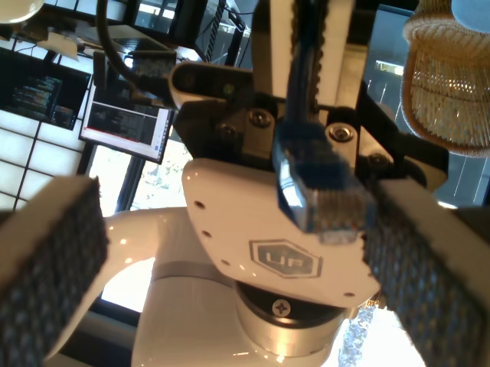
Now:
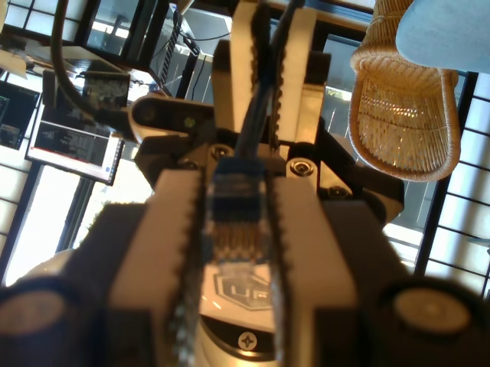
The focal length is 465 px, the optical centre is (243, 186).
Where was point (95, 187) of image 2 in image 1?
[145, 167]
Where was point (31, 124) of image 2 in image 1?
[84, 105]
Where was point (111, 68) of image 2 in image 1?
[158, 46]
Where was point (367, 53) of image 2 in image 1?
[420, 22]
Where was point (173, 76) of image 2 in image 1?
[219, 55]
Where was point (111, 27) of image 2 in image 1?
[158, 9]
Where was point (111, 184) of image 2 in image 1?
[160, 162]
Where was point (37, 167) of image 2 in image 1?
[90, 146]
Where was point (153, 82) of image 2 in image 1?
[199, 59]
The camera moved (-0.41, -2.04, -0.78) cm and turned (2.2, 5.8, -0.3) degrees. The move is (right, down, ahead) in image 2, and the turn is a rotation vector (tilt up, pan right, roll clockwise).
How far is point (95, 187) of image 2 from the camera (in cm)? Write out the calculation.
Match in image 1: (145, 167)
Lens distortion: small
Corrected for the turn = (145, 167) rotated by (-2.2, -5.8, 0.3) degrees = (95, 184)
Disparity in y = 184 - 187 = -3 px, too small to triangulate
Depth ≈ 235.9 cm
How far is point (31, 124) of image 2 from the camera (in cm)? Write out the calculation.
Match in image 1: (84, 105)
Lens distortion: small
Corrected for the turn = (84, 105) rotated by (-2.2, -5.8, 0.3) degrees = (31, 119)
Disparity in y = 119 - 124 = -5 px, too small to triangulate
Depth ≈ 210.8 cm
